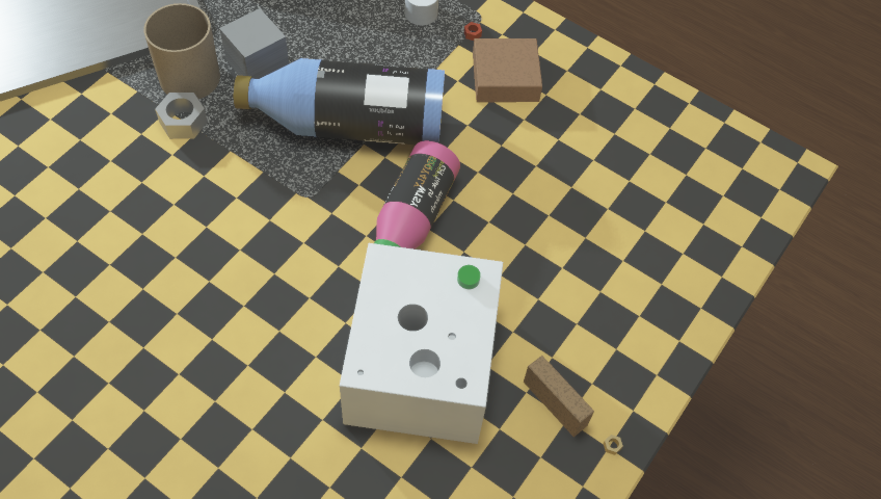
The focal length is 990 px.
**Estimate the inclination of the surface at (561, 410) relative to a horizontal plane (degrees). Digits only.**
89

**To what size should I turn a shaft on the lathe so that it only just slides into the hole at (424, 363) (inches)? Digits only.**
0.9

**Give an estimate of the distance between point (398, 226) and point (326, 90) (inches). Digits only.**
5.6

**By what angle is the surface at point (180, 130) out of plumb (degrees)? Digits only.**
1

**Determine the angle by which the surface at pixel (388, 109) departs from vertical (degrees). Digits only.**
43

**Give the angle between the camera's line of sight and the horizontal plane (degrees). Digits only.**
59

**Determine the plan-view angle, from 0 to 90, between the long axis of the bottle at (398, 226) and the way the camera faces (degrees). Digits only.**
18

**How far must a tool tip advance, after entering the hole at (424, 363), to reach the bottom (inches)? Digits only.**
0.9

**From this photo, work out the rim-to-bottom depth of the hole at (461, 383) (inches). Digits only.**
0.6

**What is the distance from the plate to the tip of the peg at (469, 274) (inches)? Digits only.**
0.3

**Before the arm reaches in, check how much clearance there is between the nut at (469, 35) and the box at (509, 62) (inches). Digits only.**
0.7

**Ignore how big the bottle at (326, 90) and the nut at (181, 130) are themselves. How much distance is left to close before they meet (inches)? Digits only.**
1.2

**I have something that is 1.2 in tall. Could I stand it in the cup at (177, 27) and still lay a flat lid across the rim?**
Yes

